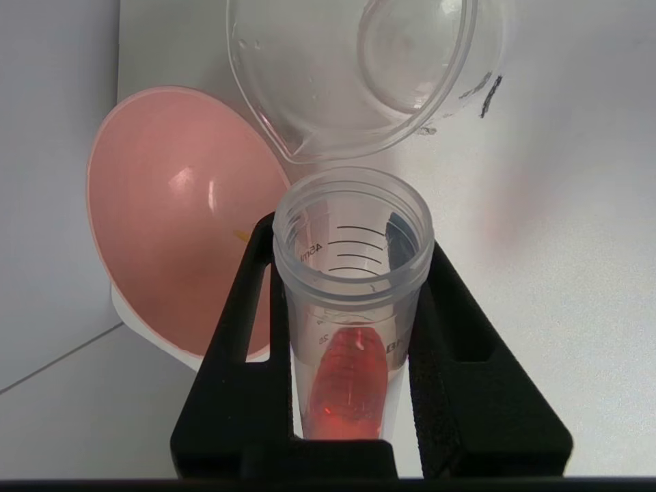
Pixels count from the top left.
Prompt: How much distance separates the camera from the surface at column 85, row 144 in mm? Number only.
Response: 307

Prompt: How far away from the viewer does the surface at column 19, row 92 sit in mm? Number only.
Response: 253

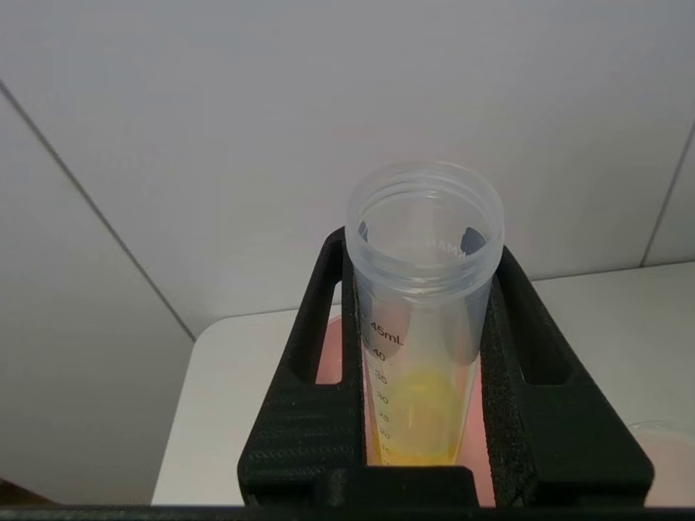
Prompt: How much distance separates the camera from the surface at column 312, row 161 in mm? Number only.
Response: 301

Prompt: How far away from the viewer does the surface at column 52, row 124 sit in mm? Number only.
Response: 279

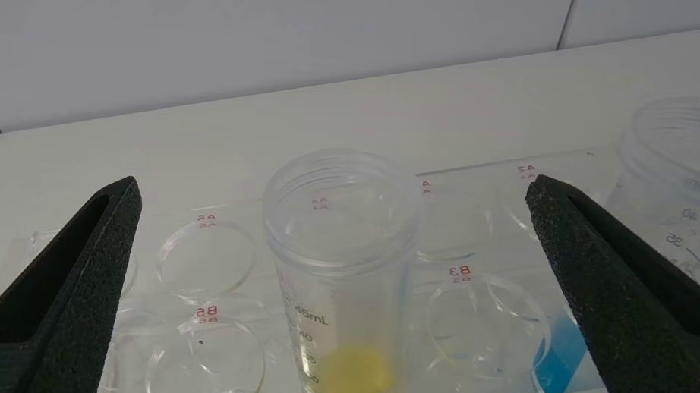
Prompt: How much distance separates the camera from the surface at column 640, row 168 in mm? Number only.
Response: 229

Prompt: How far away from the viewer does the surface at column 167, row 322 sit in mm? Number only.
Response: 214

